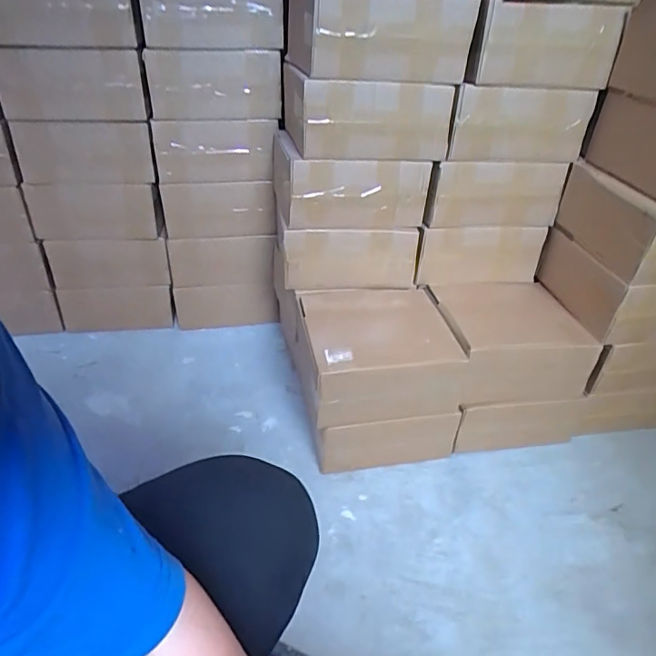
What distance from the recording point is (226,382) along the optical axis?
1.112 metres

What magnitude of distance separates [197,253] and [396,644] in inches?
33.36

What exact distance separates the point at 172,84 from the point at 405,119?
529mm

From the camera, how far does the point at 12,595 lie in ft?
0.725

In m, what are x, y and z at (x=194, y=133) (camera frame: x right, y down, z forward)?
(-0.258, -0.378, 0.989)

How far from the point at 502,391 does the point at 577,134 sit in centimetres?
45.5

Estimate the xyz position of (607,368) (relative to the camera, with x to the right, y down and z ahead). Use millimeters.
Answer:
(502, 73, 916)

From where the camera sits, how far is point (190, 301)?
47.48 inches

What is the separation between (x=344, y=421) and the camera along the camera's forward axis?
0.858 m

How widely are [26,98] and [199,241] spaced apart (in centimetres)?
41.1

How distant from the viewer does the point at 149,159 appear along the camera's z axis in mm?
1074

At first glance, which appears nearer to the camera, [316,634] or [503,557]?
[316,634]

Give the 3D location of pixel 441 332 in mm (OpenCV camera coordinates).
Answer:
(192, 8, 867)

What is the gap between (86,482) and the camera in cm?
25.9

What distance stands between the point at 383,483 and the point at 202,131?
0.746m

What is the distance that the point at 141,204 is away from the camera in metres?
1.108

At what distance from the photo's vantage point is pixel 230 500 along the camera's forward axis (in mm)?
403

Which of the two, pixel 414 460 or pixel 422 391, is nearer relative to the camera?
pixel 422 391

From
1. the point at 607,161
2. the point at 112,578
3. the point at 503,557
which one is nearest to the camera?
the point at 112,578

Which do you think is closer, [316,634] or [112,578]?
[112,578]

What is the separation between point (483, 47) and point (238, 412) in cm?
78.2

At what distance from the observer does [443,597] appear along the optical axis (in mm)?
773

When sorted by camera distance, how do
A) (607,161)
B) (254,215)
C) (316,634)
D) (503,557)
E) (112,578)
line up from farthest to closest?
(254,215), (607,161), (503,557), (316,634), (112,578)
